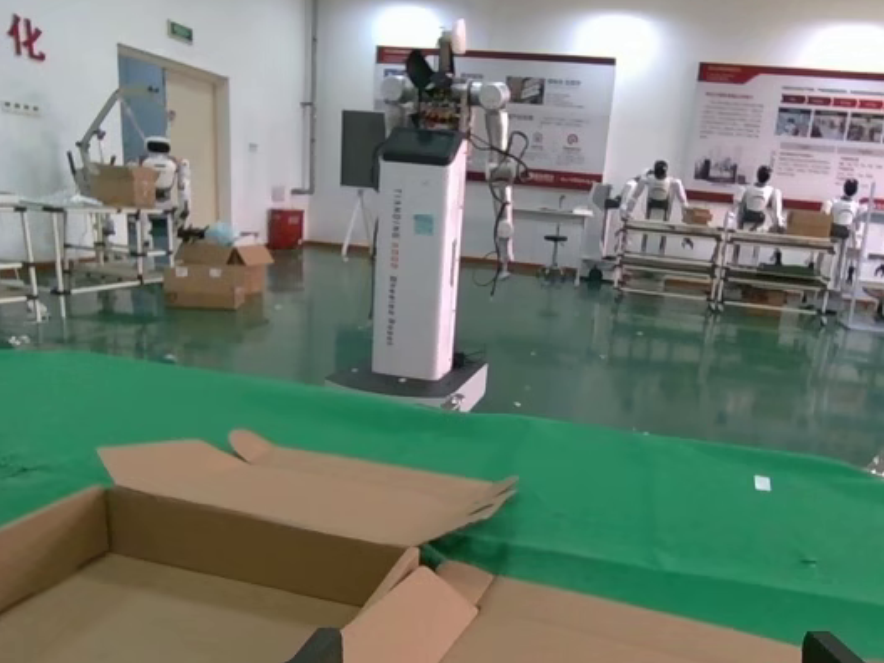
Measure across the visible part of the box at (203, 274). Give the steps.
True size: about 72.0 cm
Endpoints: (166, 273), (265, 277)
Size in the image = sqrt((265 - 166)^2 + (277 - 273)^2) = 99 px
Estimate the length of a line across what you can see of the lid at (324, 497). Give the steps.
True size: about 30.0 cm
Endpoints: (104, 464), (476, 520)
Size in the image = sqrt((476 - 104)^2 + (520 - 464)^2) = 376 px
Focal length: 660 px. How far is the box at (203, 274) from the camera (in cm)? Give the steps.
Depth = focal length * true size / size in the image = 660 * 72.0 / 99 = 480.0 cm
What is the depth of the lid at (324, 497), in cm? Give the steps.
Depth = focal length * true size / size in the image = 660 * 30.0 / 376 = 52.7 cm
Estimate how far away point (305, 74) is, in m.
6.924
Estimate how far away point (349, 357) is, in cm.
388.8
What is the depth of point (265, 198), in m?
6.761
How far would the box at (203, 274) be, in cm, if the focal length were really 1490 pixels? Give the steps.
Depth = focal length * true size / size in the image = 1490 * 72.0 / 99 = 1083.6 cm
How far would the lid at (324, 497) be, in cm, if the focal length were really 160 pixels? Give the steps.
Depth = focal length * true size / size in the image = 160 * 30.0 / 376 = 12.8 cm
